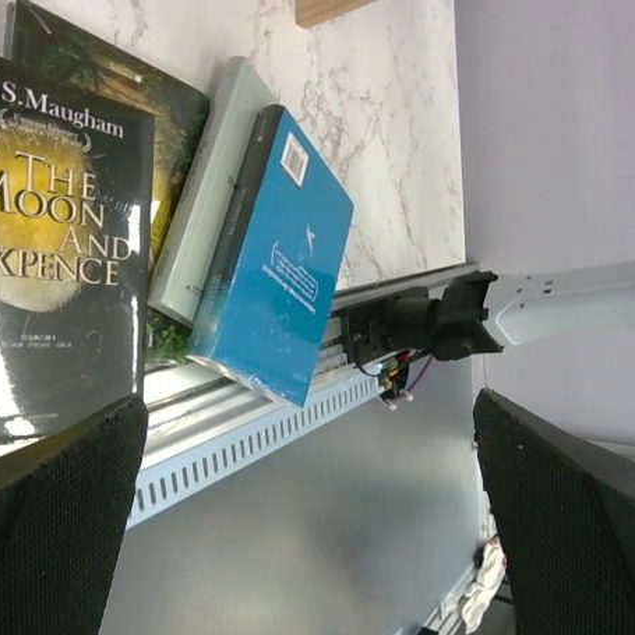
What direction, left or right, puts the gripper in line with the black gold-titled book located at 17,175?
Left
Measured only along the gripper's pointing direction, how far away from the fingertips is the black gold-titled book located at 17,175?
186 mm
